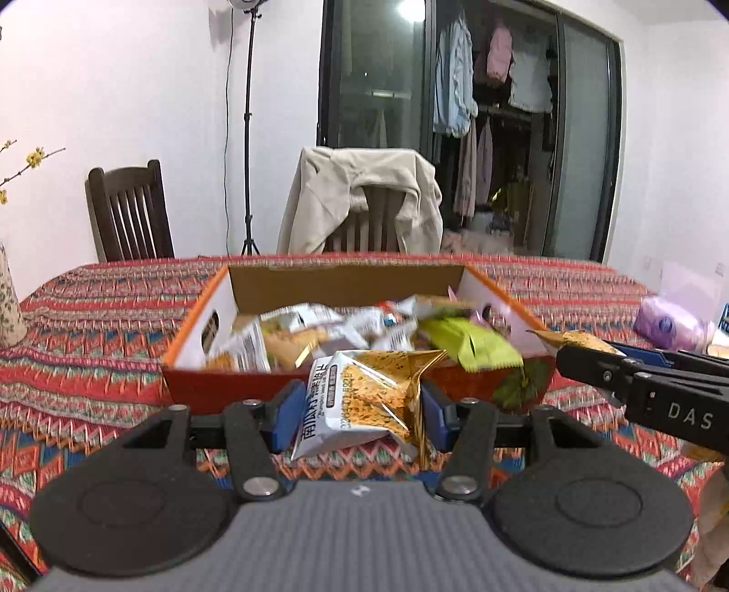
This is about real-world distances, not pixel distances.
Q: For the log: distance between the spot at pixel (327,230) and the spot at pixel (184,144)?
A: 0.741 m.
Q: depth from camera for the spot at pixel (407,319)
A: 0.309 m.
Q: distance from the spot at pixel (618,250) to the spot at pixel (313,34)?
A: 2.652 m.
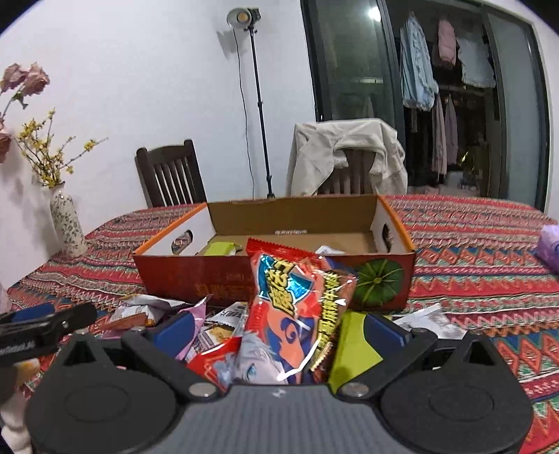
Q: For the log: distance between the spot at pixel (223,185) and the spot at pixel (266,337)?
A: 1.491 m.
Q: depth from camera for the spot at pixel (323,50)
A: 1.514 m.
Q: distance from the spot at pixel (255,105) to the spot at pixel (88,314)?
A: 1.837 m.
